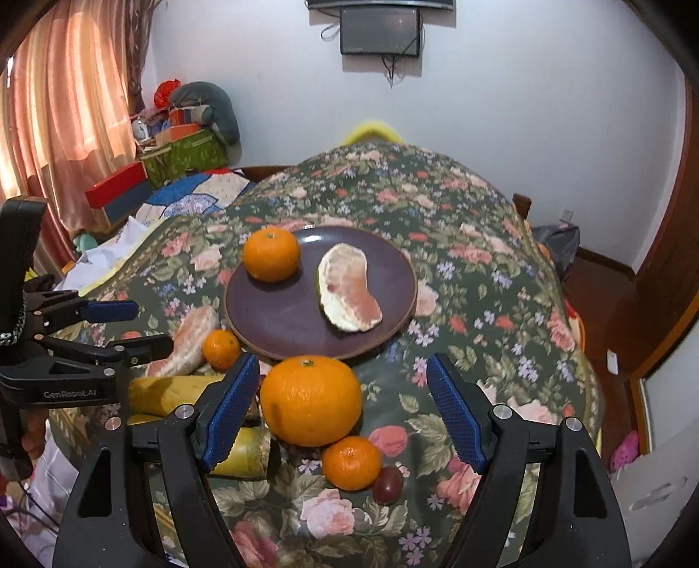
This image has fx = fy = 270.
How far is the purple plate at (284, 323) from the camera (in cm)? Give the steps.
Actual size ≈ 19.1 cm
Opposite edges: (225, 293), (416, 292)
Apparent size = √((416 − 225)² + (293 − 292)²) = 191 px
Depth = focal length × actual size / apparent size = 270 × 19.1 / 191 = 27.0 cm
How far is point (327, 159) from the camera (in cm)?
63.5
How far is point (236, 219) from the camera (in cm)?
40.5
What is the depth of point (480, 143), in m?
1.153
